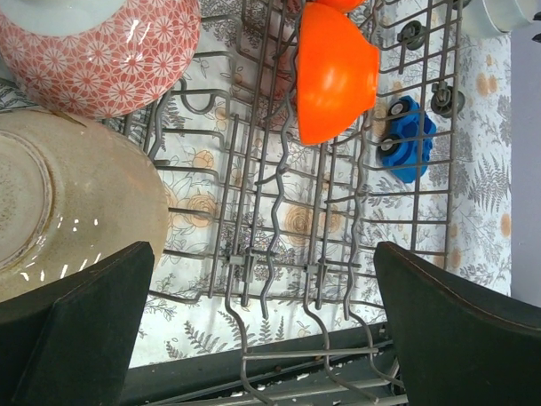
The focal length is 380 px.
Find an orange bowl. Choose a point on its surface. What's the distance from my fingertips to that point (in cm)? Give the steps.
Where the fingertips would meet: pixel (265, 245), depth ≈ 14.9 cm
Orange bowl: pixel (338, 59), depth ≈ 27.1 cm
Forward = object depth - fingertip depth = 27.1 - 14.9 = 12.2 cm
Right of the fingertips ≈ 5.0 cm
Down from the fingertips ≈ -11.7 cm
Total distance = √(forward² + right² + down²) = √(12.2² + 5.0² + (-11.7)²) = 17.6 cm
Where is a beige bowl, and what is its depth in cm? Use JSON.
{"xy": [35, 193], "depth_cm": 15.0}
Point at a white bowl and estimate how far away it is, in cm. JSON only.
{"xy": [511, 1], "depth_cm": 46.5}
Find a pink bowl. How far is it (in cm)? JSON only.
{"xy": [95, 37], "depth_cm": 17.8}
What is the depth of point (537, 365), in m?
0.06
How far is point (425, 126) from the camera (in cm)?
46.1
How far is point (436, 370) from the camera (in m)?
0.10
